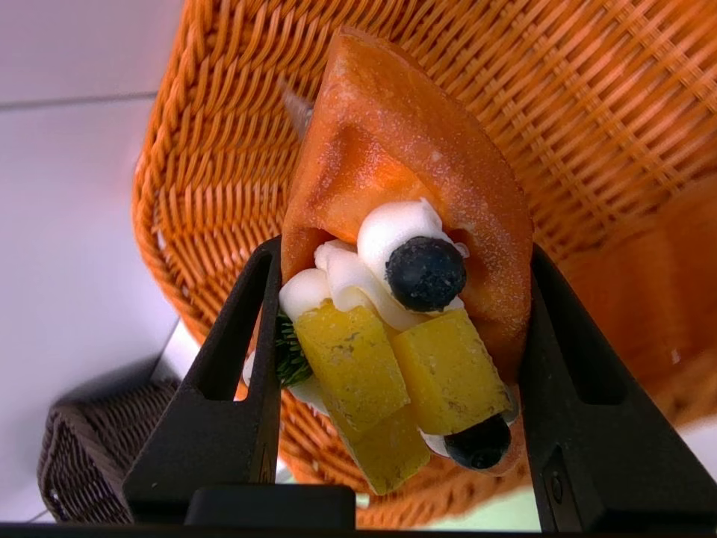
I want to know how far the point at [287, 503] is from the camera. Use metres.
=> about 0.065 metres
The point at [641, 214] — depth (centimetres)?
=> about 17.3 centimetres
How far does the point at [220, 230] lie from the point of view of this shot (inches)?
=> about 10.0 inches
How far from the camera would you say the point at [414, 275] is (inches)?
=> about 3.3 inches
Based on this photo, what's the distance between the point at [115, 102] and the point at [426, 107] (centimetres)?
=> about 14.9 centimetres
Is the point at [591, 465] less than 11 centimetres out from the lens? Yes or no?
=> yes
